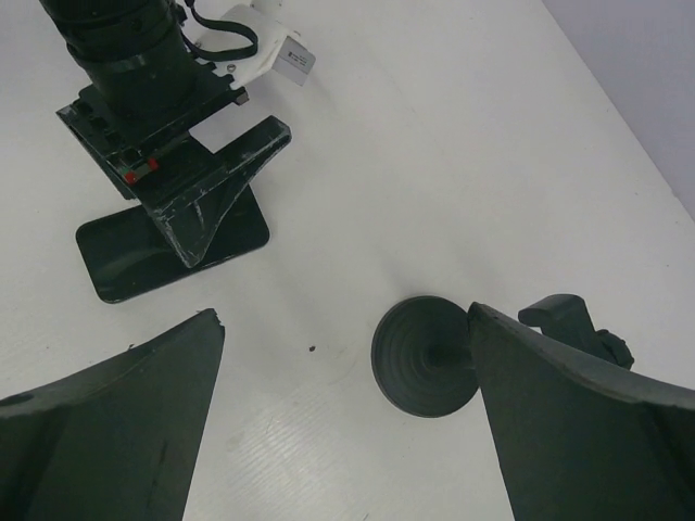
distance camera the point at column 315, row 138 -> 412 mm
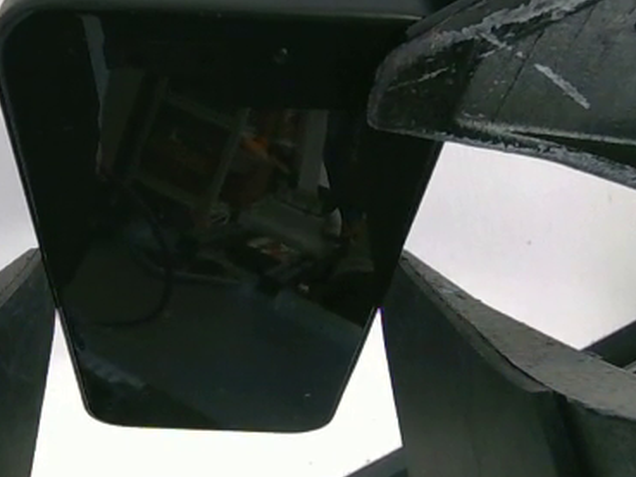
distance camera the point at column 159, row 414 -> 180 mm
